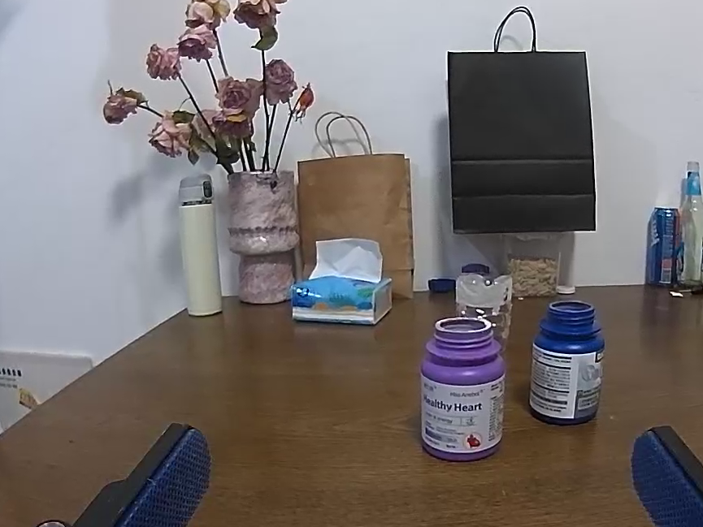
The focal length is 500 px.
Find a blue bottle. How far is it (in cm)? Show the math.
Location: (566, 364)
Endpoints: (530, 360), (601, 365)
Apparent size = √((601 − 530)² + (365 − 360)²) = 71 px
Real size ≈ 6.1 cm
Distance = focal length × real size ÷ apparent size = 500 × 6.1 ÷ 71 = 43.0 cm
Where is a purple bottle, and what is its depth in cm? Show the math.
Location: (462, 390)
Endpoints: (420, 388), (505, 388)
Apparent size = 505 − 420 = 85 px
Real size ≈ 6.1 cm
Distance = focal length × real size ÷ apparent size = 500 × 6.1 ÷ 85 = 35.9 cm
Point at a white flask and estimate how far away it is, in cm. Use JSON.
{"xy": [201, 246], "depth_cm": 77.9}
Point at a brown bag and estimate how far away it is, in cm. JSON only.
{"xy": [354, 222], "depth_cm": 90.2}
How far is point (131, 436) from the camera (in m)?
0.377
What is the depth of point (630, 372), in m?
0.517
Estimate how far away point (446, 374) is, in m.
0.350
